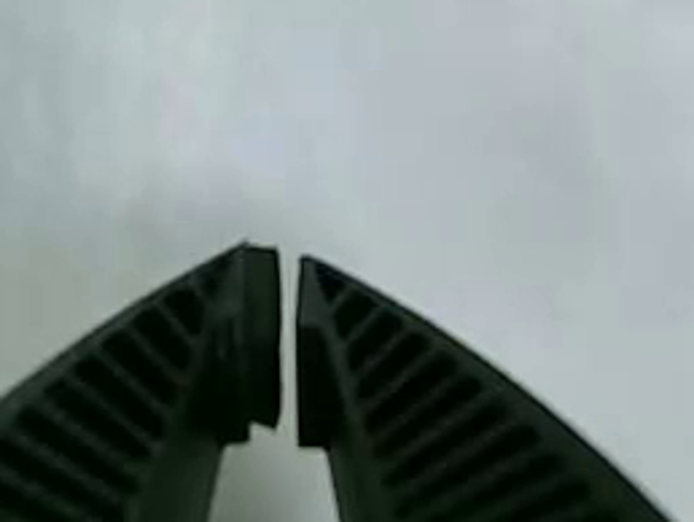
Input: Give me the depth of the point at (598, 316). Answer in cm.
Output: 14.2 cm
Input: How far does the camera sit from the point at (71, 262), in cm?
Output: 16.0 cm
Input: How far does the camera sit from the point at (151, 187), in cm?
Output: 15.8 cm
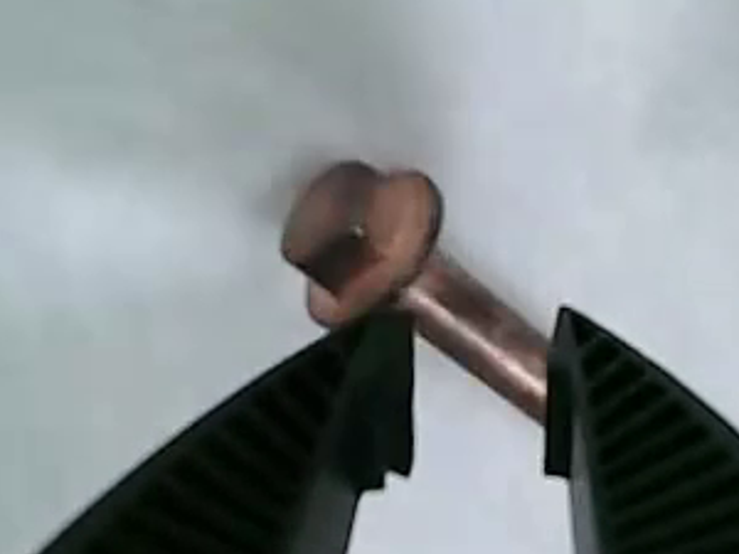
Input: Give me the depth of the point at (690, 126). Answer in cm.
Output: 12.8 cm
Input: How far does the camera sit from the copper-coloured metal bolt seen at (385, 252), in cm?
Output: 12.4 cm
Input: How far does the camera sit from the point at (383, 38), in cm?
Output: 12.3 cm
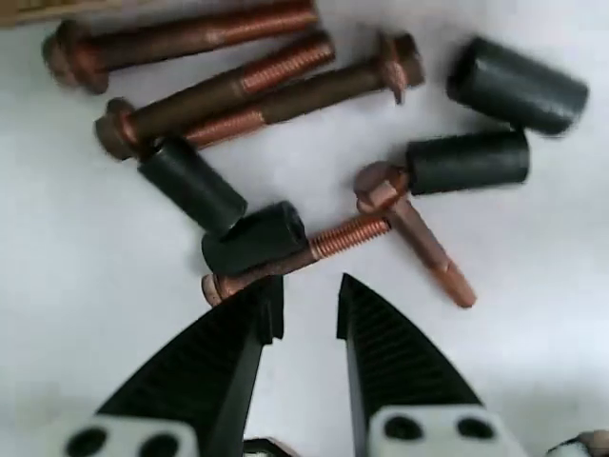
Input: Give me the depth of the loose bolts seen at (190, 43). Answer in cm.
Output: 12.4 cm
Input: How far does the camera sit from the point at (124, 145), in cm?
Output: 13.3 cm
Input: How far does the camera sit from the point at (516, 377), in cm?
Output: 20.7 cm
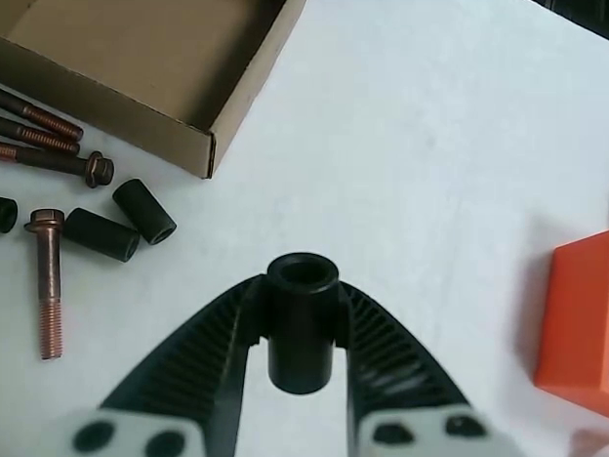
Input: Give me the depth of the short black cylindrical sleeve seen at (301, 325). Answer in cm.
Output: 12.2 cm
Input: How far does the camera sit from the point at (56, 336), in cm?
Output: 22.0 cm
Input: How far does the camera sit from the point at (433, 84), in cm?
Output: 32.9 cm
